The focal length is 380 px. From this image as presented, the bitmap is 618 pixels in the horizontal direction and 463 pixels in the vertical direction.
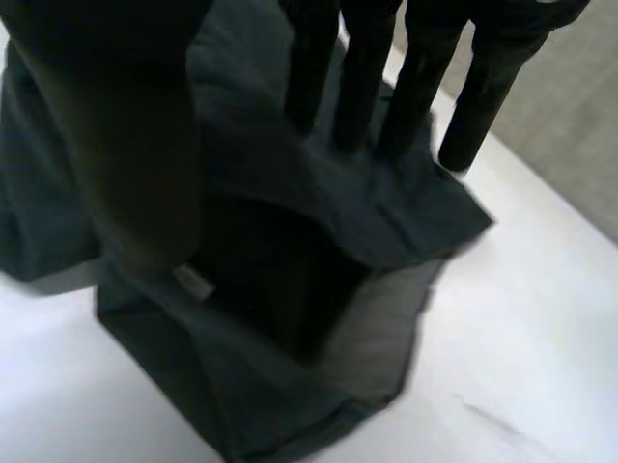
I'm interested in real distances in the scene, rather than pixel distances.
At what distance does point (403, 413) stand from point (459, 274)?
0.469 feet

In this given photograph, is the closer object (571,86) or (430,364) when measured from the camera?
(430,364)

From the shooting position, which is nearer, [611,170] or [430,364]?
[430,364]

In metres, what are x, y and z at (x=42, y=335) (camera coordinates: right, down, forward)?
(-0.124, 0.051, 0.178)

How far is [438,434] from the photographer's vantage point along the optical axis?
19.7 cm

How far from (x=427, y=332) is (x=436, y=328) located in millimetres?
10

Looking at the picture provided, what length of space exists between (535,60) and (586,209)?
0.842ft

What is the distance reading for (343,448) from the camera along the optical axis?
17.5 centimetres

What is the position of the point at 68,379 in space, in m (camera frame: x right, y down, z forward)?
(-0.108, 0.069, 0.171)

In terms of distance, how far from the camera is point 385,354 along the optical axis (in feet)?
0.716

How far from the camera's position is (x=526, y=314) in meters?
0.310

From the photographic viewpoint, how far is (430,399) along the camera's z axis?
8.26 inches

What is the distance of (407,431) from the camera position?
191 mm

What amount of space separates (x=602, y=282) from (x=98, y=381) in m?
0.511

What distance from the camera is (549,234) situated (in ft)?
1.508

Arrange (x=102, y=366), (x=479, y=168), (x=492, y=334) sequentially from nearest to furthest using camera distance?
(x=102, y=366) < (x=492, y=334) < (x=479, y=168)

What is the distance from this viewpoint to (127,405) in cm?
17.2

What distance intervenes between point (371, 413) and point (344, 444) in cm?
2.2

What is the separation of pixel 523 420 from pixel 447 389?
0.057 meters

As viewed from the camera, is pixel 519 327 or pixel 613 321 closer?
pixel 519 327

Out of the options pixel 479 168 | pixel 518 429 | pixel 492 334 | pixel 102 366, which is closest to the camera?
pixel 102 366

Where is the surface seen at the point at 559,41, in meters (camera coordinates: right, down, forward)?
(0.398, -0.293, 0.591)

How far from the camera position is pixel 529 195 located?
0.531 metres
